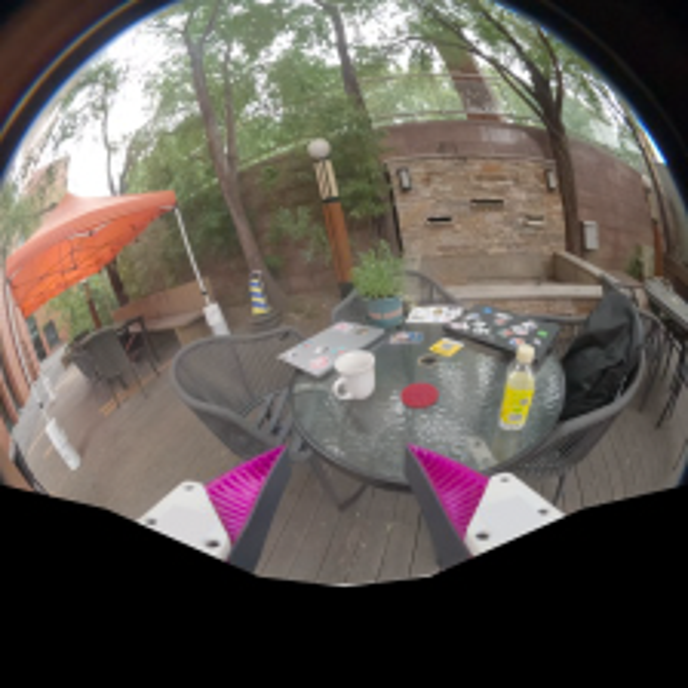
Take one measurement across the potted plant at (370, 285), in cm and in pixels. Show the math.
Real size ≈ 16.4 cm
Opposite edges: (354, 285), (400, 285)
Size in pixels = 400 - 354 = 46 px
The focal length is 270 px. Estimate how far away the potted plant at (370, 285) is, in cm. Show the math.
Depth = focal length × real size / size in pixels = 270 × 16.4 / 46 = 96.3 cm
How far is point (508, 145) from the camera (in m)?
2.243
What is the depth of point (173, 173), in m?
2.642
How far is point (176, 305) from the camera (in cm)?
334.6
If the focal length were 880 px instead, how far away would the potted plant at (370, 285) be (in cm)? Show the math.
Depth = focal length × real size / size in pixels = 880 × 16.4 / 46 = 313.7 cm
